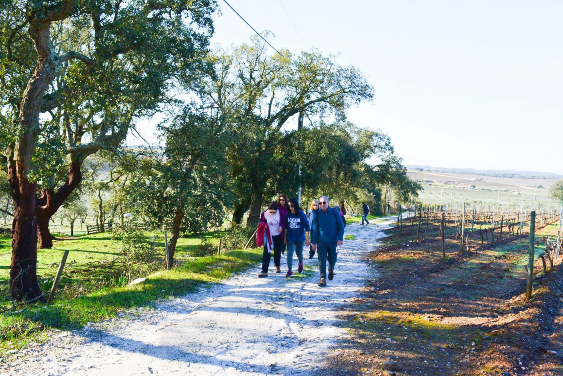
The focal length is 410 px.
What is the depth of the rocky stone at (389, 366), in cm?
447.7
